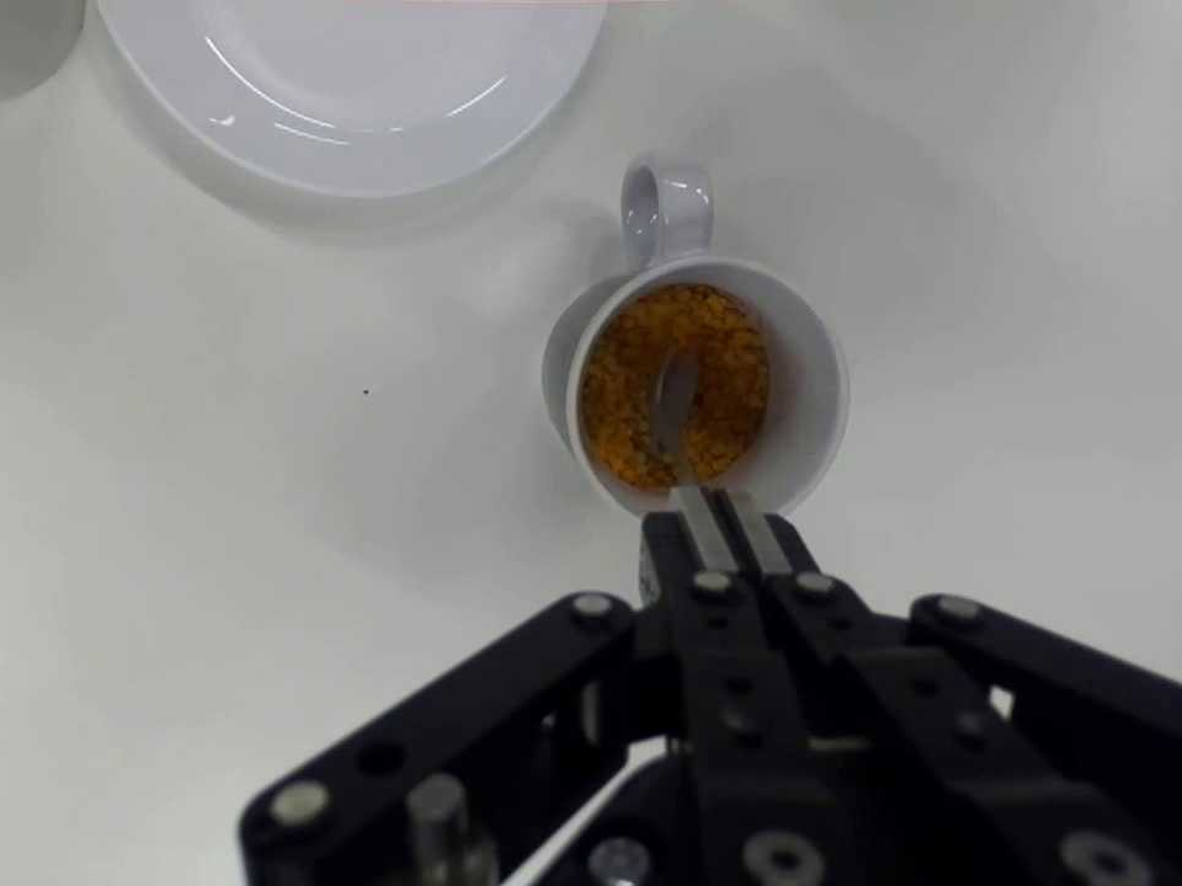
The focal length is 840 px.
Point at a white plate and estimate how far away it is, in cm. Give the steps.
Pixel: (360, 96)
Opposite edges: (152, 99), (560, 99)
Size in pixels = 560 - 152 = 408 px
True size: about 15.0 cm
Depth = focal length * true size / size in pixels = 840 * 15.0 / 408 = 30.9 cm
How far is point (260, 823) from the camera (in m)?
0.081
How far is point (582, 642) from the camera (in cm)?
11.1
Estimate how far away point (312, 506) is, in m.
0.350
